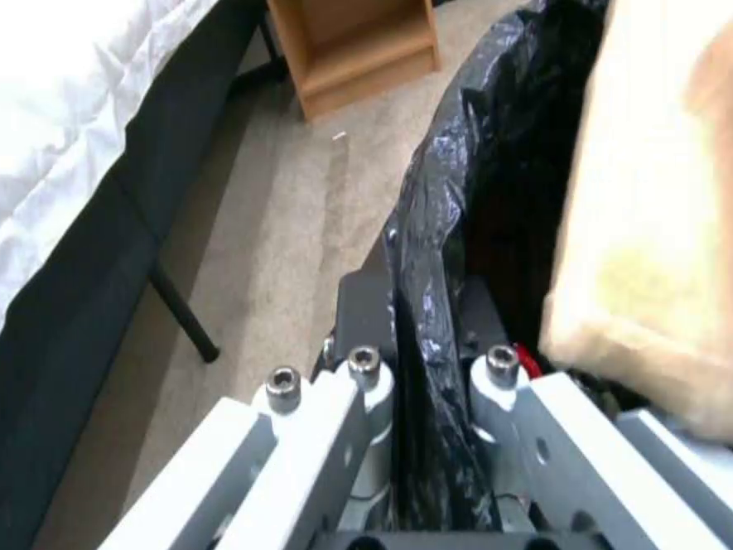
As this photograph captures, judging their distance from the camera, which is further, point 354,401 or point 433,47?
point 433,47

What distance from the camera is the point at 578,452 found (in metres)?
0.067

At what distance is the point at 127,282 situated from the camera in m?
0.532

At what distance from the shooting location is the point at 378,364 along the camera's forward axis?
91 millimetres

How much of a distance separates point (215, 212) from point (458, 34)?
0.798m

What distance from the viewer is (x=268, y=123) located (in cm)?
126.2

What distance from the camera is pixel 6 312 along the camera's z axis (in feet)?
1.195

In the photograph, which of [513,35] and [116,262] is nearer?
[513,35]

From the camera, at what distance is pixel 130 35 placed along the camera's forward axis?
1.761ft

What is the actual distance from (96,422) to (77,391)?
0.379 metres

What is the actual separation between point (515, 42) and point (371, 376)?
3.50 inches

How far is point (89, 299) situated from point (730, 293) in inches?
21.66

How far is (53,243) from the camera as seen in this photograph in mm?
389

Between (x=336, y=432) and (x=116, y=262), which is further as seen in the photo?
(x=116, y=262)

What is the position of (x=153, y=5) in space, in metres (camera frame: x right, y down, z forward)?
(-0.323, -0.307, 0.610)

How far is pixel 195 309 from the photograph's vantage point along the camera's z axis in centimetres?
85.0

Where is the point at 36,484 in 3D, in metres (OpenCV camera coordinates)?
(-0.305, 0.145, 0.375)

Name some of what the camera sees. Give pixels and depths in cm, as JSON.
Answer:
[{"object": "black bag", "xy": [469, 186], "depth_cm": 11.2}]
